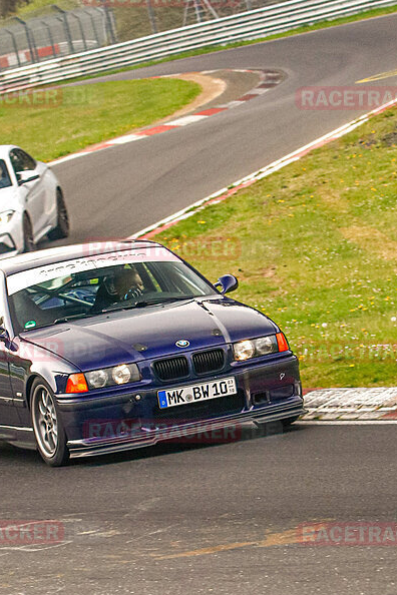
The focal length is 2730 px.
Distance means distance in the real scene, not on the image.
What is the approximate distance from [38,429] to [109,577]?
7.23 meters

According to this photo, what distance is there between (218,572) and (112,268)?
377 inches

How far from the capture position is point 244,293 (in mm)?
32131

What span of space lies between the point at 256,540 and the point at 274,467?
3.66m

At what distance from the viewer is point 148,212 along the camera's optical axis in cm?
4239

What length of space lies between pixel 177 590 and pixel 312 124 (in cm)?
3838

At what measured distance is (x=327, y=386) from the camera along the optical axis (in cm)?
2341

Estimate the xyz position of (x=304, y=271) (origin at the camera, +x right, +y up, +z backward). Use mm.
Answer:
(1276, 308, -32946)

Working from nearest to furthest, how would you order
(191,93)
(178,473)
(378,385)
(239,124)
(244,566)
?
(244,566), (178,473), (378,385), (239,124), (191,93)

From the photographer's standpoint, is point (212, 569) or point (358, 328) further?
point (358, 328)

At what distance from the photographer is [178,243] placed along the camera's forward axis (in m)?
37.6

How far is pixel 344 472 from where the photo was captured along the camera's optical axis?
16.7 metres

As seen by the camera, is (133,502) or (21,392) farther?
(21,392)

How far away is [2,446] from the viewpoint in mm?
24002

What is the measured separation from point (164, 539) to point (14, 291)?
8.01 metres

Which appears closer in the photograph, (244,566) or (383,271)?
(244,566)

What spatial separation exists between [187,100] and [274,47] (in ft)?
41.1

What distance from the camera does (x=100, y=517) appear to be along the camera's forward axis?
16.1 m

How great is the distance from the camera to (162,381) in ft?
64.0

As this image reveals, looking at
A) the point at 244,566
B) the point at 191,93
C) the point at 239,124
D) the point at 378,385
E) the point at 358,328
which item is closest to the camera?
the point at 244,566

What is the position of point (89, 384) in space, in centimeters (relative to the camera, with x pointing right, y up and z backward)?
(-77, -62, -1942)

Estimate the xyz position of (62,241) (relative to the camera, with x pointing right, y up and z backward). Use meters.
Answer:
(-2.03, 0.83, -40.79)

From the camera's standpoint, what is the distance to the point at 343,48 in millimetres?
69157
